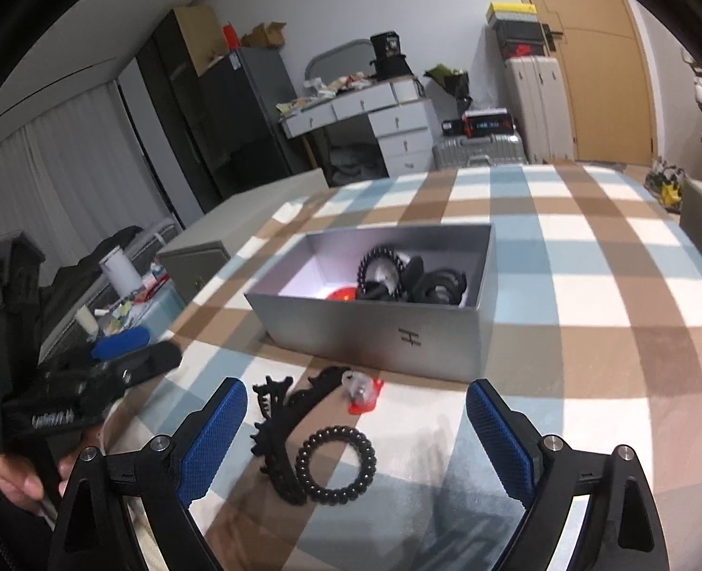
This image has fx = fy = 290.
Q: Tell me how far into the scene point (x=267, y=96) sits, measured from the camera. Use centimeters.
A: Its depth is about 169.3 cm.
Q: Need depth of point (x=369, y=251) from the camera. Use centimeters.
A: 26.4 cm, roughly.
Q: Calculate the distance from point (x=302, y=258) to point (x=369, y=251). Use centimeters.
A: approx 6.8 cm
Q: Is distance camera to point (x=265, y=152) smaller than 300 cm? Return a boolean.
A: true
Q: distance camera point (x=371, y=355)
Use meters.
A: Its depth is about 0.194 m.
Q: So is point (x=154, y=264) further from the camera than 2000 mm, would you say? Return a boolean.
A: false
